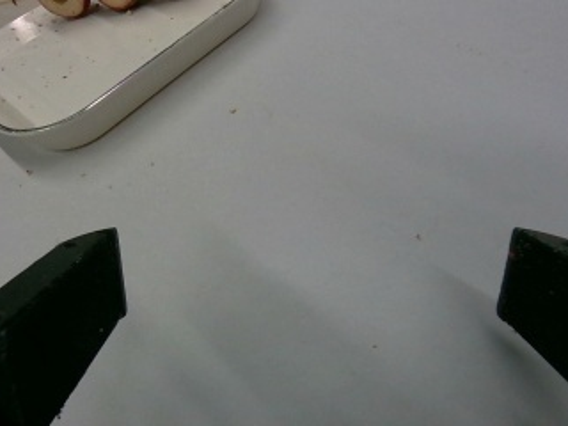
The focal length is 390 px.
does the tray seen at (121, 87) sit further than 6.4 cm away from the lens
(yes/no)
yes
does the point at (224, 203) sit further than 6 cm away from the lens
(yes/no)
yes
does the point at (137, 357) sit further than 8 cm away from the lens
(yes/no)
yes
does the point at (63, 116) sit further than 10 cm away from the lens
(yes/no)
yes
